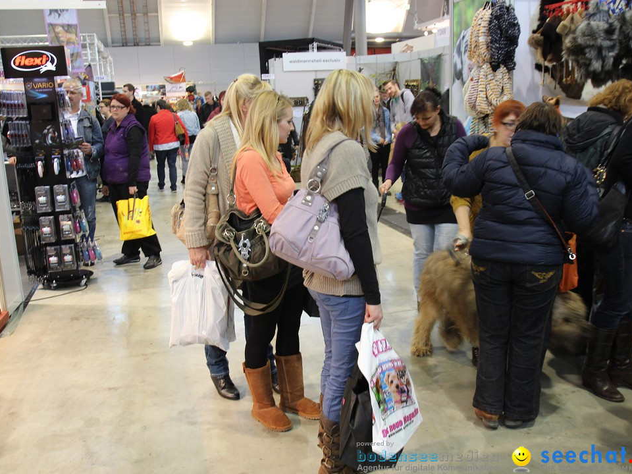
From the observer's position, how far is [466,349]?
3485 mm

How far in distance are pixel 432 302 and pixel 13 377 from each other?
7.99 feet

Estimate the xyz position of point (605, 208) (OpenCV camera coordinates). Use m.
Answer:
(1.27, -0.13, 2.57)

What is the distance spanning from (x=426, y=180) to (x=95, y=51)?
393 inches

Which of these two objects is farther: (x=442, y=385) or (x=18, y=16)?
(x=18, y=16)

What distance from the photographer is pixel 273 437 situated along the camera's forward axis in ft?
8.65

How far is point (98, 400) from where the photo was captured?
3.05 meters

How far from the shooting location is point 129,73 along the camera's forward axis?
22.6 meters

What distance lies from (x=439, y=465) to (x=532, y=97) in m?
2.96

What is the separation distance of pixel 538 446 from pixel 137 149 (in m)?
4.13

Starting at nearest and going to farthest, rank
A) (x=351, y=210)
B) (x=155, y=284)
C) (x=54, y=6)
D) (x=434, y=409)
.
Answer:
1. (x=351, y=210)
2. (x=434, y=409)
3. (x=54, y=6)
4. (x=155, y=284)

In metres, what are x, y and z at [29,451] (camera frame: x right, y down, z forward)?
(-1.29, 0.97, 2.61)

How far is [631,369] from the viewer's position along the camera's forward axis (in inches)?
116

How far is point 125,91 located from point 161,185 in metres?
1.83

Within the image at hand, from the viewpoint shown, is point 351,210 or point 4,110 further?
point 4,110

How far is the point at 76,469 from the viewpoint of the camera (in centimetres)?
246

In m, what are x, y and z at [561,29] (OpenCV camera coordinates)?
(1.57, -1.32, 3.74)

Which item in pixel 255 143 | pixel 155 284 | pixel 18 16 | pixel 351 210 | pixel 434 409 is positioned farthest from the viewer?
pixel 18 16

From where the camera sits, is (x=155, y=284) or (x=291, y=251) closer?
(x=291, y=251)

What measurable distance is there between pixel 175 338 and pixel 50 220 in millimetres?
2598

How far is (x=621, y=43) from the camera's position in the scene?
3446 mm

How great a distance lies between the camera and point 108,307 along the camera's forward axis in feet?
14.7

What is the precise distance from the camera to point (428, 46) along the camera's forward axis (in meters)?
13.2
